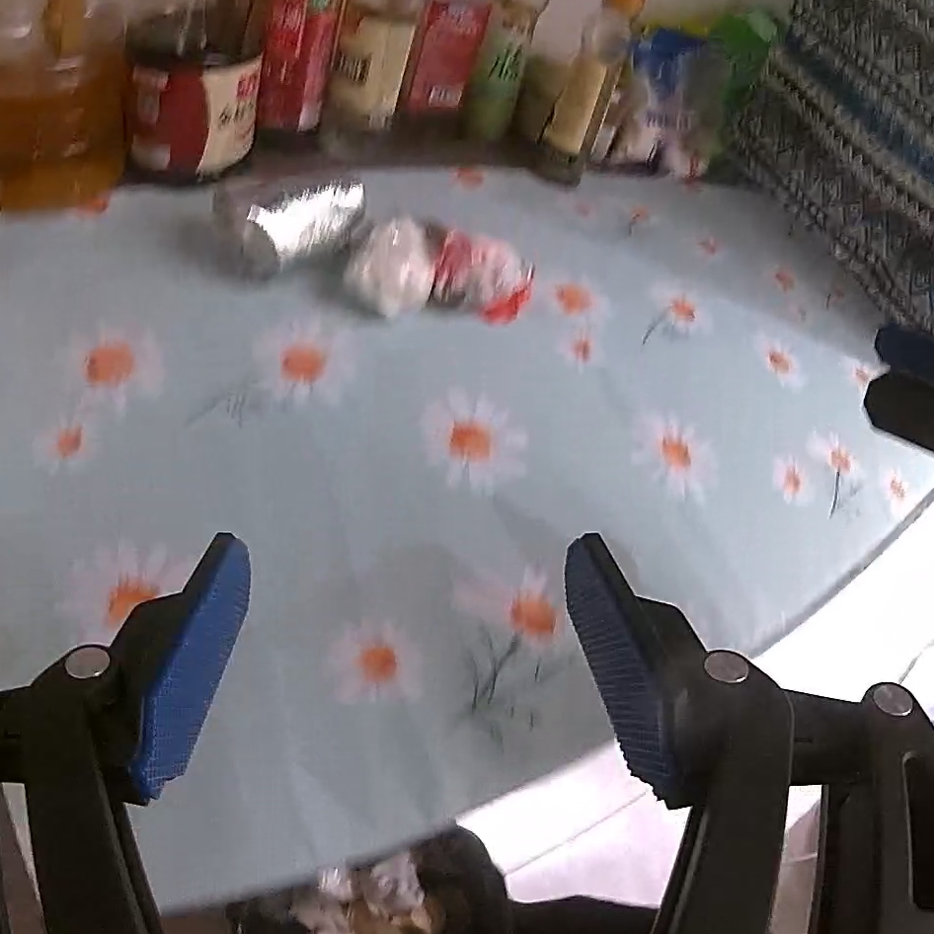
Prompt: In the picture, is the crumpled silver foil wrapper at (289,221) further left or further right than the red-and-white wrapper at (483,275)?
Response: Left

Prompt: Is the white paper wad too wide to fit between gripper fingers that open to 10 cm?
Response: Nope

